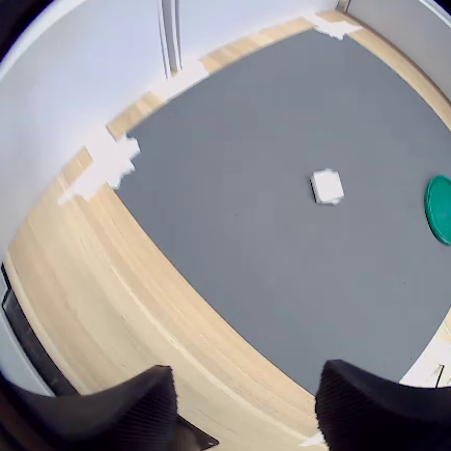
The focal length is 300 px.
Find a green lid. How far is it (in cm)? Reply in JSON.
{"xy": [445, 208], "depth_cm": 25.7}
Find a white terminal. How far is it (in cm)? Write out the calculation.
Position in the image: (329, 187)
Edges: (322, 170), (332, 204)
Span in pixels = √((332 − 322)² + (204 − 170)²) = 35 px
True span ≈ 3.1 cm
Distance = focal length × true span / span in pixels = 300 × 3.1 / 35 = 26.6 cm
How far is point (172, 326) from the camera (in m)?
0.217
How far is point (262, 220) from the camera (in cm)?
24.5
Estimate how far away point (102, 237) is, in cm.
23.2
